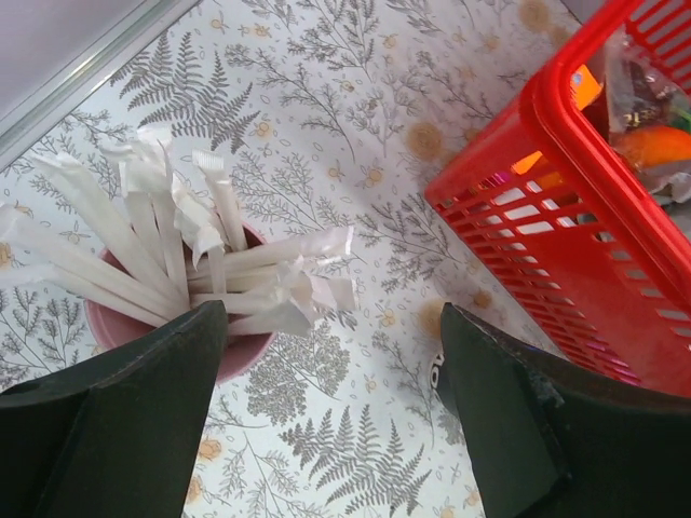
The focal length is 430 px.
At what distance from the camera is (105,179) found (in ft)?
1.22

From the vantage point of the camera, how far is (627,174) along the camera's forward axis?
0.19m

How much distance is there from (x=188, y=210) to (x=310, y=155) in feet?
0.80

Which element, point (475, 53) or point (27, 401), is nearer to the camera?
point (27, 401)

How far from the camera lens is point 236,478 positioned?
38.4cm

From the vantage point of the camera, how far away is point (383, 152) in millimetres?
426

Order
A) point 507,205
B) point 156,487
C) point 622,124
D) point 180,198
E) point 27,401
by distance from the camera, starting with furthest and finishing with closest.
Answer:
point 622,124 → point 507,205 → point 180,198 → point 156,487 → point 27,401

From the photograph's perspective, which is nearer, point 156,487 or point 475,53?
point 156,487

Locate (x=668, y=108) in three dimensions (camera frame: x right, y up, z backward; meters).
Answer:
(0.323, 0.151, -0.408)

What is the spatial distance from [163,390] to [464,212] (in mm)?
318

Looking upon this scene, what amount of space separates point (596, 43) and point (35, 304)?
43.4 cm

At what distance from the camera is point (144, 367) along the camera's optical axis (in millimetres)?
90

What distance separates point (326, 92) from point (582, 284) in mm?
286

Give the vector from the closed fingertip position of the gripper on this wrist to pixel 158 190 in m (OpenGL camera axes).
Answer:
(-0.077, 0.050, -0.034)

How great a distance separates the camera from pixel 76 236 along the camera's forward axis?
36.5 centimetres

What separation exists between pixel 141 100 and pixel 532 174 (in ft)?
1.10

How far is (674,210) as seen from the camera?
1.006ft

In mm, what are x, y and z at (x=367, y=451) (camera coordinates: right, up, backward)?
(30, -183, -410)

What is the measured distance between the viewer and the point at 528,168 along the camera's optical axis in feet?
0.85

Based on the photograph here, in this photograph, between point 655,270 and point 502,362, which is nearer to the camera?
point 502,362

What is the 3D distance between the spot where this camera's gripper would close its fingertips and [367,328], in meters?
0.27

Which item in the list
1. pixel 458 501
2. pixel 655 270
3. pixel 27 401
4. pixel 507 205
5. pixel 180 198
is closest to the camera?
pixel 27 401

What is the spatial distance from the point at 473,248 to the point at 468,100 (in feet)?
0.52

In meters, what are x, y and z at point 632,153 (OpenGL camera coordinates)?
(0.246, 0.091, -0.349)

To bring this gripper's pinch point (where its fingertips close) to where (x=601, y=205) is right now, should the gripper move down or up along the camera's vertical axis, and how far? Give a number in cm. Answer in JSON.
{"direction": "up", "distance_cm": 4.6}

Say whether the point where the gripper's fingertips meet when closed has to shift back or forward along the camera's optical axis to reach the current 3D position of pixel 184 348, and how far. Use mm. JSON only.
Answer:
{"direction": "back", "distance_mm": 36}

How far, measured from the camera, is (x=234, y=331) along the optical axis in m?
0.26
